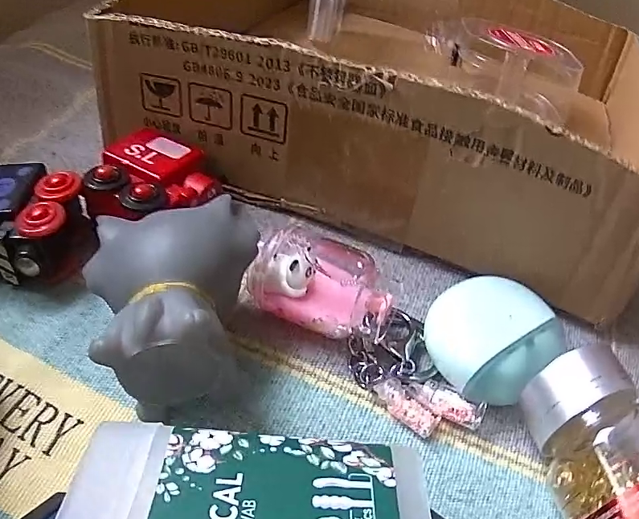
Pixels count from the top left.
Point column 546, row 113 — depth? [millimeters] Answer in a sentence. Point column 546, row 113 has a depth from the camera of 316mm.
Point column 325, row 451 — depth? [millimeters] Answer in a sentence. Point column 325, row 451 has a depth from the camera of 123mm.
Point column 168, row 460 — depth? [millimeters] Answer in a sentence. Point column 168, row 460 has a depth from the camera of 115mm.
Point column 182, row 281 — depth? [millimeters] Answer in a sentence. Point column 182, row 281 has a depth from the camera of 177mm.
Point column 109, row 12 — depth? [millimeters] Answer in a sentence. Point column 109, row 12 has a depth from the camera of 241mm.
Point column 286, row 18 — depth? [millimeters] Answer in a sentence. Point column 286, row 18 has a depth from the camera of 403mm.
